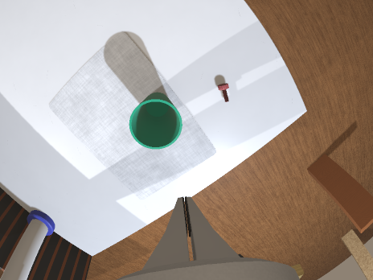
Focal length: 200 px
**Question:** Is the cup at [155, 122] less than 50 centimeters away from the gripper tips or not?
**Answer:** yep

